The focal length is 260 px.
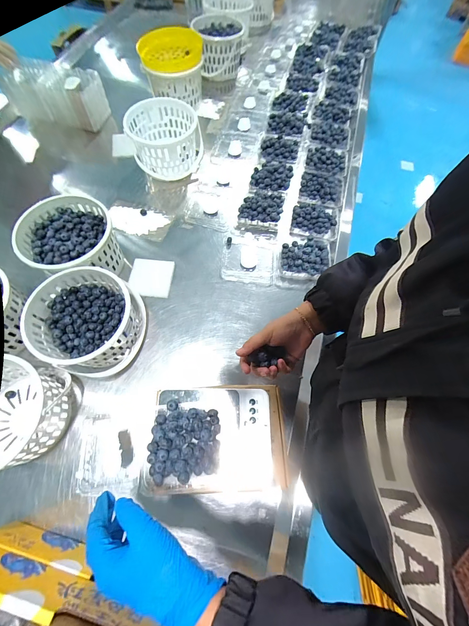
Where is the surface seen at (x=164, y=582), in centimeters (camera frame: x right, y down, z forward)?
(-6.2, 23.6, 23.0)

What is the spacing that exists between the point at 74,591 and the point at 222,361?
362 millimetres

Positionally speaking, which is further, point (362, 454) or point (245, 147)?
point (245, 147)

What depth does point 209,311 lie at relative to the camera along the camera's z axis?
0.581 meters

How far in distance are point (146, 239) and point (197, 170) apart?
25.4cm

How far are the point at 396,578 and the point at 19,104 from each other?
1.354m

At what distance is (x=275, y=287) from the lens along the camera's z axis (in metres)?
0.600

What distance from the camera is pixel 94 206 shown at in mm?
583

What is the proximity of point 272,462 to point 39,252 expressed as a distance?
600mm

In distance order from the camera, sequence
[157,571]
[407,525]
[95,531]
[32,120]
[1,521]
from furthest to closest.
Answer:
[32,120] → [1,521] → [95,531] → [157,571] → [407,525]

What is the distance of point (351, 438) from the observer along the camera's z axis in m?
0.212

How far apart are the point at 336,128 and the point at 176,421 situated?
951 millimetres

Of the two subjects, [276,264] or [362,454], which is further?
[276,264]

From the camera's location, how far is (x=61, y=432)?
47.2 centimetres

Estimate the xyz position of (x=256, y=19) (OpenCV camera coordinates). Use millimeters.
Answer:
(105, -1376, 1234)

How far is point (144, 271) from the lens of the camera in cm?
61.7

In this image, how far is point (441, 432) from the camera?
15.0 cm

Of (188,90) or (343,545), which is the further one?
(188,90)

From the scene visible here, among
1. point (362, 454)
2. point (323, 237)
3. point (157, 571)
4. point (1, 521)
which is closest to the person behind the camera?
point (362, 454)

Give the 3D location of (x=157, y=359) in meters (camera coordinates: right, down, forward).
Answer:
(-0.158, 0.096, 0.540)

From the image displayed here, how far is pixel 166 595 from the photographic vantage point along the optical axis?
0.227 m

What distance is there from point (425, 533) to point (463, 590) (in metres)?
0.024

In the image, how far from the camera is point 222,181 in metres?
0.739
